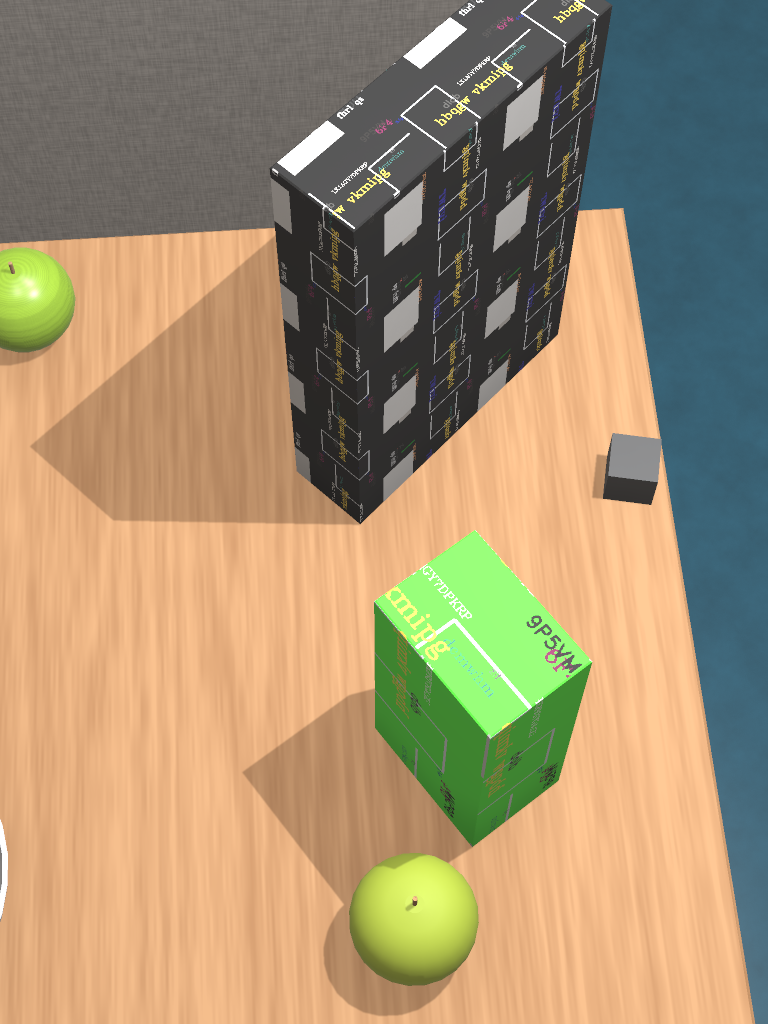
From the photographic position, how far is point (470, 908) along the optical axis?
0.918 m

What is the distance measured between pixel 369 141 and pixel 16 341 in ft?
1.152

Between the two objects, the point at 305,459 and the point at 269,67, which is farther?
the point at 269,67

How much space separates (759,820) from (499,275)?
1.147 meters

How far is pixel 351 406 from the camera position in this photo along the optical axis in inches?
37.46

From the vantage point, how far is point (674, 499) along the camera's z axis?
7.046 feet

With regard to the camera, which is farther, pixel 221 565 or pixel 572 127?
pixel 221 565

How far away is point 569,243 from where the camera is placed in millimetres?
1040

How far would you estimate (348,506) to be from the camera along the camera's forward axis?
1.065 metres

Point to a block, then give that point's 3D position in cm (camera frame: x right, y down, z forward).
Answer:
[632,468], at (14.9, -2.6, 105.7)

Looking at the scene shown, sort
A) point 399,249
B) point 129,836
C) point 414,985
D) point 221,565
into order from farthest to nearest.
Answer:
point 221,565
point 129,836
point 414,985
point 399,249

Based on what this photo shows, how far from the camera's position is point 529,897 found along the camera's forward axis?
3.181ft

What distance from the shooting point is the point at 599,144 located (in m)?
2.392

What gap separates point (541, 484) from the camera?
1.085 meters

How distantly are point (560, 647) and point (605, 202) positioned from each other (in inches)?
62.76

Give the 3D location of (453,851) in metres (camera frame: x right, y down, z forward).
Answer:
(0.039, 0.189, 0.981)

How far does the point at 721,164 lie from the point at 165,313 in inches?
55.64

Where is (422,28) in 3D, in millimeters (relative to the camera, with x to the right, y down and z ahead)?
(33, -419, 1528)
